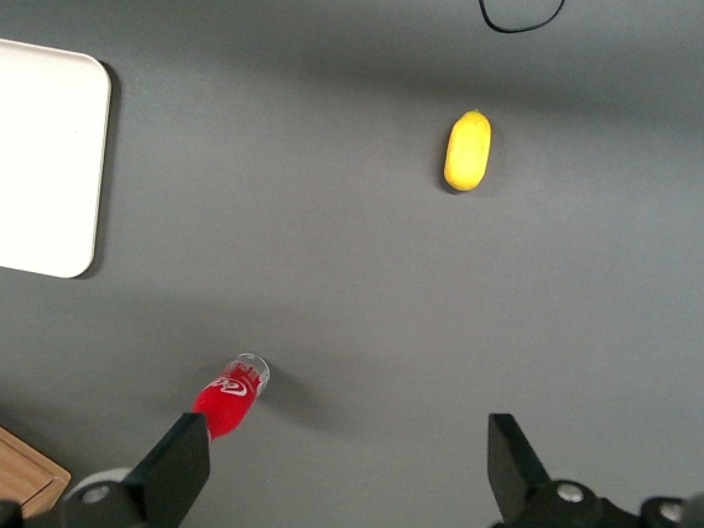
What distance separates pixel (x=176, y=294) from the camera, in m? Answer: Around 0.609 m
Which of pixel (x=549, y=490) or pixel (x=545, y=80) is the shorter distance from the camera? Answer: Pixel (x=549, y=490)
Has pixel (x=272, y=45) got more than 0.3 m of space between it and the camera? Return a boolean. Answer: True
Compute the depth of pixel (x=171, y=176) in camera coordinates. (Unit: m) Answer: Around 0.587 m
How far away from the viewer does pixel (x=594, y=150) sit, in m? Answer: Around 0.545 m
